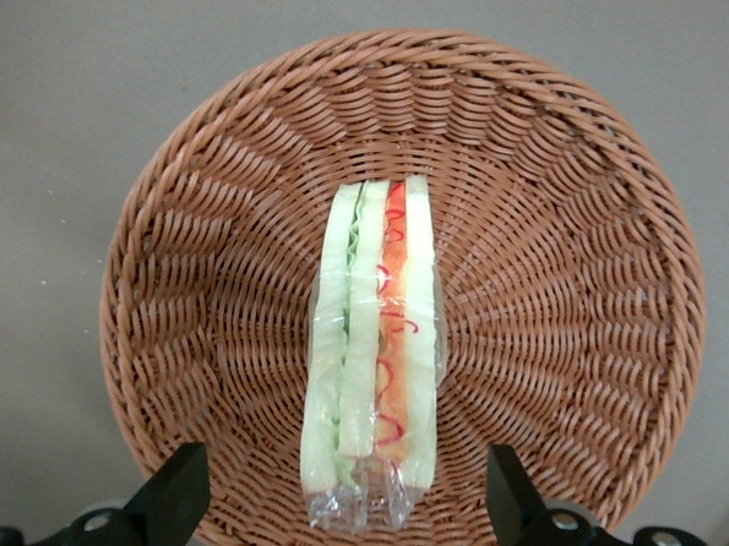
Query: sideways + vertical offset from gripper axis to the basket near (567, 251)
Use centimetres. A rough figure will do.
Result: The gripper should go 11 centimetres to the right and 6 centimetres up.
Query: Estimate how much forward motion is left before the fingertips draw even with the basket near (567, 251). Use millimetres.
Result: 111 millimetres along the approach axis.
